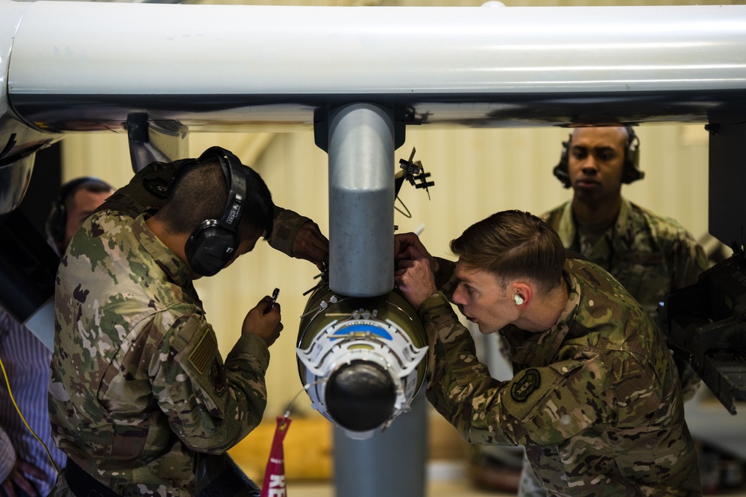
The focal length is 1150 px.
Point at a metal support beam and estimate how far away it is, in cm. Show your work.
Pixel: (361, 200)
Edge pixels: (361, 103), (361, 295)
Apparent size = 295 - 103 = 192 px
Physical size: about 36.2 cm
Depth = focal length * physical size / apparent size = 1150 * 36.2 / 192 = 216.8 cm
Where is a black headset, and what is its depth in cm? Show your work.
Pixel: (223, 229)
Edge pixels: (208, 275), (229, 153)
Apparent size = sqrt((229 - 208)^2 + (275 - 153)^2) = 124 px
Physical size: about 24.0 cm
Depth = focal length * physical size / apparent size = 1150 * 24.0 / 124 = 222.6 cm
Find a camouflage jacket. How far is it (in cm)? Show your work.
Pixel: (637, 250)
Edge pixels: (541, 216), (698, 274)
Apparent size = sqrt((698 - 541)^2 + (274 - 216)^2) = 167 px
Physical size: about 50.8 cm
Depth = focal length * physical size / apparent size = 1150 * 50.8 / 167 = 349.8 cm
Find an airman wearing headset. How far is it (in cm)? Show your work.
Pixel: (620, 219)
Edge pixels: (569, 137), (668, 292)
Apparent size = sqrt((668 - 569)^2 + (292 - 137)^2) = 184 px
Physical size: about 55.8 cm
Depth = focal length * physical size / apparent size = 1150 * 55.8 / 184 = 348.8 cm
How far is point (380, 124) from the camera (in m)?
2.21
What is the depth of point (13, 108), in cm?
222.9
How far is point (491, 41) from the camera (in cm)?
219.2
